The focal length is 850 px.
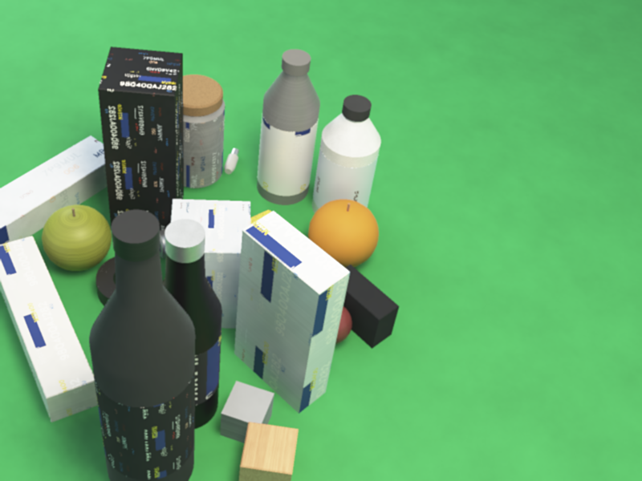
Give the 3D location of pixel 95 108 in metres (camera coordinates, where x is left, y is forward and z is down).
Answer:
(0.287, 1.086, -0.168)

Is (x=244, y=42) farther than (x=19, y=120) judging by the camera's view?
Yes

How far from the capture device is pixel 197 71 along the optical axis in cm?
116.3

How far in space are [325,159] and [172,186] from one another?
6.61 inches

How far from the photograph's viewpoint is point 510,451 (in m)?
0.806

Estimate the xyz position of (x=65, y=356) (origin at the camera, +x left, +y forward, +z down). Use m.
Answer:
(0.233, 0.776, 0.106)

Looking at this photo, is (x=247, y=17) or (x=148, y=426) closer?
(x=148, y=426)

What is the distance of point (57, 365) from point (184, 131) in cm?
30.1

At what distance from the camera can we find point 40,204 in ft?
2.989

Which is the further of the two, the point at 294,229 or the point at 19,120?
the point at 19,120

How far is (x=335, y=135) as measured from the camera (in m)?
0.913

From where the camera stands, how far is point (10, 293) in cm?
81.8

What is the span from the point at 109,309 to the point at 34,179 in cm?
40.2

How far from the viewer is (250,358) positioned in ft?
2.709

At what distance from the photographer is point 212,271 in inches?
31.62

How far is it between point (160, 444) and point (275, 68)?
25.99 inches

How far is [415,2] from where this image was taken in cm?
135.4
